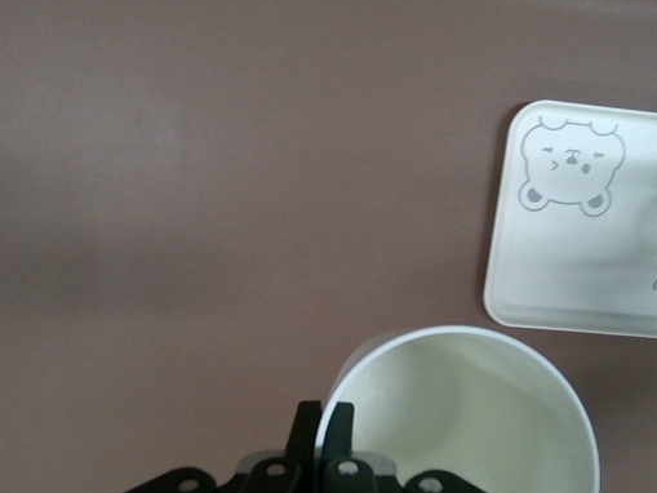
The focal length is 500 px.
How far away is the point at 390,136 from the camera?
18.71 inches

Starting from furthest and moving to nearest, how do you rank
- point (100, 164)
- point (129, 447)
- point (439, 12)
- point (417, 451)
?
point (129, 447) → point (100, 164) → point (439, 12) → point (417, 451)

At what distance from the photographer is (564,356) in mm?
509

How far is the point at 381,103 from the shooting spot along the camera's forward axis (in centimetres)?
47.0

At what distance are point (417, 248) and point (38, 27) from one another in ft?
1.322

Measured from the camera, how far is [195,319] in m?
0.510

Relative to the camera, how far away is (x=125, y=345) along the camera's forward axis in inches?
20.35

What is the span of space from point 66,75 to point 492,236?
0.428 metres

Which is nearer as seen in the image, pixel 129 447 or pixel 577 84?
pixel 577 84

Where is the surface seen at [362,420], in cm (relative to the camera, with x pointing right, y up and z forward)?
(1.4, -7.2, 20.5)

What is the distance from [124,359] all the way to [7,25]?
0.328 m

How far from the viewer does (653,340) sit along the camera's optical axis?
1.655 feet

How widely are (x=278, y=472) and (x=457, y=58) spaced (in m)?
0.434

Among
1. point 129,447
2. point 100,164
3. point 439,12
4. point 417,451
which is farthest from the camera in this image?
point 129,447

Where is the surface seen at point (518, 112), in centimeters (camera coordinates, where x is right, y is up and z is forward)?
(17.5, 12.3, 45.5)

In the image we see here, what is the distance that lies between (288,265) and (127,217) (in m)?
0.162

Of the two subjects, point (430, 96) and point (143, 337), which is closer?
point (430, 96)

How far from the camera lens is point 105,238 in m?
0.498

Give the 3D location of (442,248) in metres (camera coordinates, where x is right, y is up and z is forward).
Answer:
(0.113, -0.002, 0.492)

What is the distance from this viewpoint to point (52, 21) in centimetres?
46.5

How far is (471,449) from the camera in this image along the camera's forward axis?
191 millimetres

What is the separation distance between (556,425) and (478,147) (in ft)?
1.184

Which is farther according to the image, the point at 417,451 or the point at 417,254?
the point at 417,254
